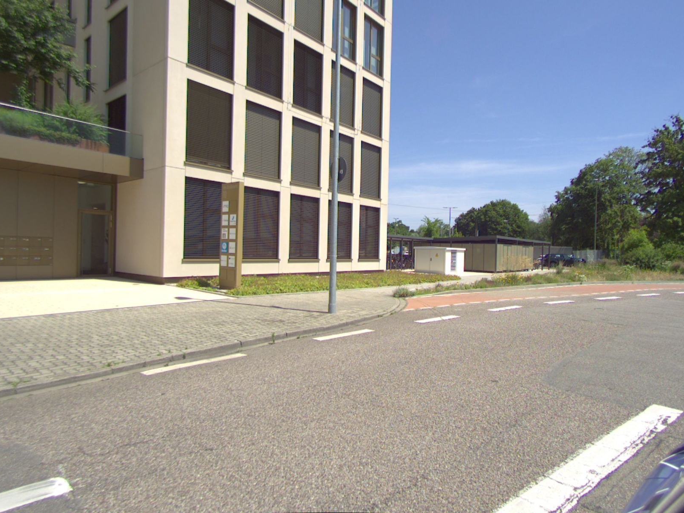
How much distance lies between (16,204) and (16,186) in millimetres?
639

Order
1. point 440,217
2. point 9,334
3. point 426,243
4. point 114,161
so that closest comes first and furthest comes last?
1. point 9,334
2. point 114,161
3. point 426,243
4. point 440,217

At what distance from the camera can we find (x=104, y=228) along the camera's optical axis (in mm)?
18319

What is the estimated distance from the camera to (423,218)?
59.9 metres

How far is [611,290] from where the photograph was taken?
17.5m

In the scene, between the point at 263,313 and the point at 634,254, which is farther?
the point at 634,254

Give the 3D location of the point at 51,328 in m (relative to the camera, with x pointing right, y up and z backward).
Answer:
(-5.08, -1.21, -7.29)

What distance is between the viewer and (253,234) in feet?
59.9

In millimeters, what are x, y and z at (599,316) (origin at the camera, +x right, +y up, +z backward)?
(6098, -1358, -10218)

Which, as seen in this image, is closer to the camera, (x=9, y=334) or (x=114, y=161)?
(x=9, y=334)

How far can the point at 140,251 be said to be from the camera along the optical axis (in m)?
16.1

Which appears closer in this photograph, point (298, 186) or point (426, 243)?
point (298, 186)

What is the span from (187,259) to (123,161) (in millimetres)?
4217

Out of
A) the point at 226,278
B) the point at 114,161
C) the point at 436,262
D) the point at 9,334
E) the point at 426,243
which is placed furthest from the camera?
the point at 426,243

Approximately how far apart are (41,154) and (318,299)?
10062 mm

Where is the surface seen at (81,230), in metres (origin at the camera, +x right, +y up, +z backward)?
(-12.56, 1.21, -20.11)

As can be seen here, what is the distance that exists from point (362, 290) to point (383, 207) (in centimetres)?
1040

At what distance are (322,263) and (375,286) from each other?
14.7 ft

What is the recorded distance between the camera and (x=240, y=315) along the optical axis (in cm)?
918

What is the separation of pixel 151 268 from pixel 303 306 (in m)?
7.77

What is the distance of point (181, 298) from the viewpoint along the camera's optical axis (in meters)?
11.7

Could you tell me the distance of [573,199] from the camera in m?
63.2

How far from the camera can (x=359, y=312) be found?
33.9ft
